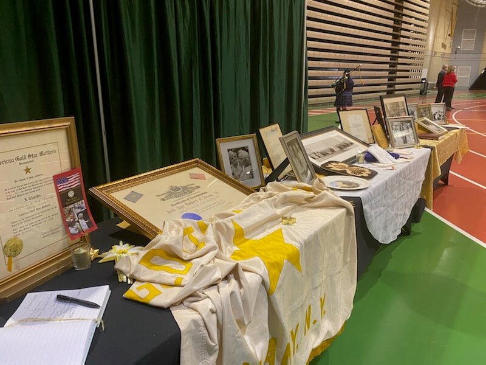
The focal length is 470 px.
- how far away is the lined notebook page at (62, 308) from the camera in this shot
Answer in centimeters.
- That's 119.7 centimeters.
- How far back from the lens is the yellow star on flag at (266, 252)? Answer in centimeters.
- It's roughly 147.8 centimeters from the lens.
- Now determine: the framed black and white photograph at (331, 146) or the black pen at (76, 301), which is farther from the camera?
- That's the framed black and white photograph.
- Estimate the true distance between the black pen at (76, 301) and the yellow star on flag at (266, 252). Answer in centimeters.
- Estimated: 57.3 centimeters.
